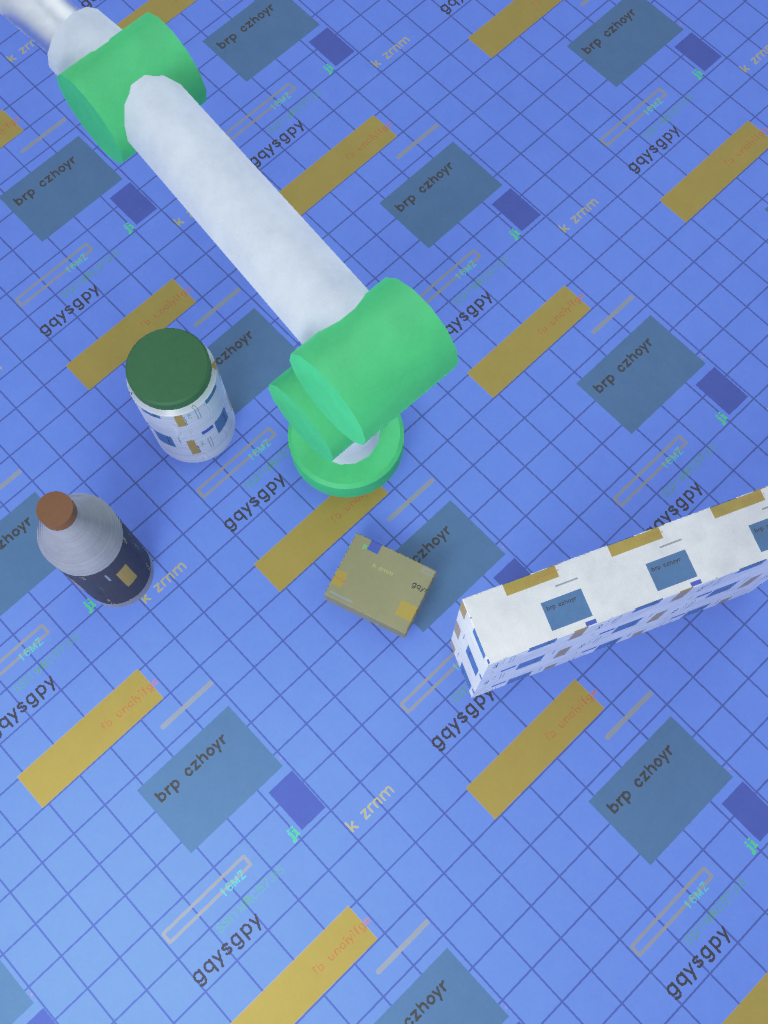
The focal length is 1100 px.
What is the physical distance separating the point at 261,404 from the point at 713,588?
494mm

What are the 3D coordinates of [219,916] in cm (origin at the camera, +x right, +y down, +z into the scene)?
(-15.0, 36.9, 100.8)

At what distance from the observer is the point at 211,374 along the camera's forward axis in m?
1.01

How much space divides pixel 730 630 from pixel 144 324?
26.87 inches

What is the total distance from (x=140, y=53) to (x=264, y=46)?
0.38 metres

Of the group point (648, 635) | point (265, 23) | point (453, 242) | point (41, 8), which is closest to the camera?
point (41, 8)

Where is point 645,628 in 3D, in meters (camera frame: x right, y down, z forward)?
(0.249, 0.111, 1.050)

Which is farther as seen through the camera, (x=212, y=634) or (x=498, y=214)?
(x=498, y=214)

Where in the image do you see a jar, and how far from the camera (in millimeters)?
(180, 394), 994 millimeters

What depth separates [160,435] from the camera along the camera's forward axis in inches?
42.19

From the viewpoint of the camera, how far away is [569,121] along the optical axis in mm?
1252

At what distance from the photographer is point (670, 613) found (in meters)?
1.01

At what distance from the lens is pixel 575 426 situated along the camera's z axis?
3.753 ft

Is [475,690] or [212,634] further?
[212,634]

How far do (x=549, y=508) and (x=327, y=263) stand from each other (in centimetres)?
38.3

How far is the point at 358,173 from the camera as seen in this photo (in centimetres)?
123.5

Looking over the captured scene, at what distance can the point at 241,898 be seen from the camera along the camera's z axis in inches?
39.85

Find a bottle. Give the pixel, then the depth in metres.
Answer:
(93, 548), 0.938 metres

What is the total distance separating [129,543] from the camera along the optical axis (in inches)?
39.43
